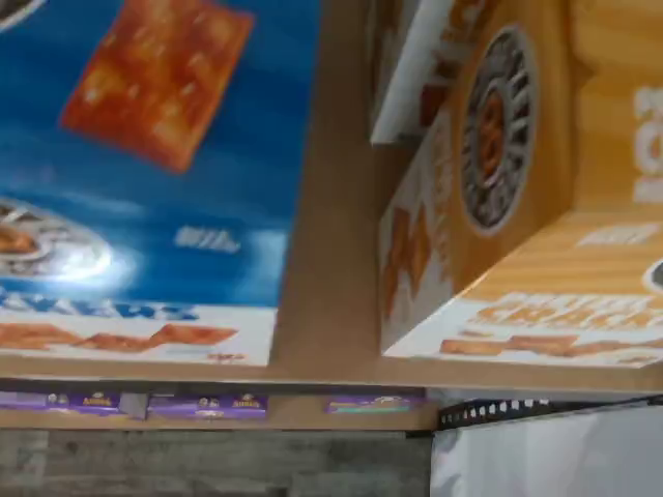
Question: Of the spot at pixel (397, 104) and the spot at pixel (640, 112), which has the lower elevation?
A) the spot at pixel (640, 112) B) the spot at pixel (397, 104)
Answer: B)

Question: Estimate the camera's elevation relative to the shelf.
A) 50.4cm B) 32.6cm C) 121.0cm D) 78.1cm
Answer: B)

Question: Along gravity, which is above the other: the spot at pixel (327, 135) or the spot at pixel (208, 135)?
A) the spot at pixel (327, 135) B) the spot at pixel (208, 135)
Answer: B)

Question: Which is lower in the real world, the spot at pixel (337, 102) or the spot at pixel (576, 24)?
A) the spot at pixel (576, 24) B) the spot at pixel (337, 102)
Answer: B)

